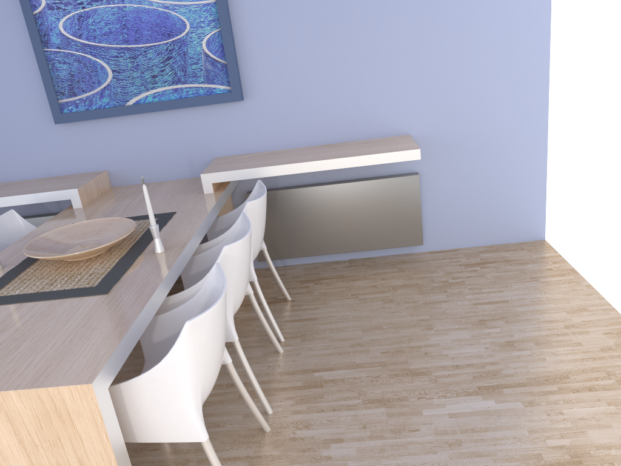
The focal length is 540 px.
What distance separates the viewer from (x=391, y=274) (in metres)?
3.53

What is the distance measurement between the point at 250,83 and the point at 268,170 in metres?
0.67

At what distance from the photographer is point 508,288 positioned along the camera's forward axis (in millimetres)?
3152

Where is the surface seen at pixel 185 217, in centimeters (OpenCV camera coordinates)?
(-66, -8, 283)

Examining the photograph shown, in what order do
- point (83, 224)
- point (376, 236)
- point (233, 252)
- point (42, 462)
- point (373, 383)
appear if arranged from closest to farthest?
1. point (42, 462)
2. point (233, 252)
3. point (373, 383)
4. point (83, 224)
5. point (376, 236)

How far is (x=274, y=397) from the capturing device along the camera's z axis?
247 cm

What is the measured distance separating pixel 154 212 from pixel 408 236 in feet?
5.55

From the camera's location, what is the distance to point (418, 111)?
11.4 feet

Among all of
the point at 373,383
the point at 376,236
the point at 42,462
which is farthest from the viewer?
the point at 376,236

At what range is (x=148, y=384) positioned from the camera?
1.65 metres

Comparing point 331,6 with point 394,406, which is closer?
point 394,406

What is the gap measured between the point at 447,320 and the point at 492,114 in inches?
55.8

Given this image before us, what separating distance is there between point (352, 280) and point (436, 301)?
61cm

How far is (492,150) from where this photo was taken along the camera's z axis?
11.6 ft

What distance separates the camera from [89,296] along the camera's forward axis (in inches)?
79.7

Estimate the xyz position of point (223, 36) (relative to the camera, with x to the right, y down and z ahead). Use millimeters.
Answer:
(-532, -1198, 3285)

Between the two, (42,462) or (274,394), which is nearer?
(42,462)

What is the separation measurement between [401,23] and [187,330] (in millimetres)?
2484

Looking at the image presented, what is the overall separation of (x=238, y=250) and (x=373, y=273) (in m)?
1.54

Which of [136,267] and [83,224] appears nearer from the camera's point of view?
[136,267]

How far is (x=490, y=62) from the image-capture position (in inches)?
132

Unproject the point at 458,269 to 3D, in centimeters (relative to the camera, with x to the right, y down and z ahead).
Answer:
(95, 24, 347)

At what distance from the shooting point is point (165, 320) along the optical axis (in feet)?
6.82
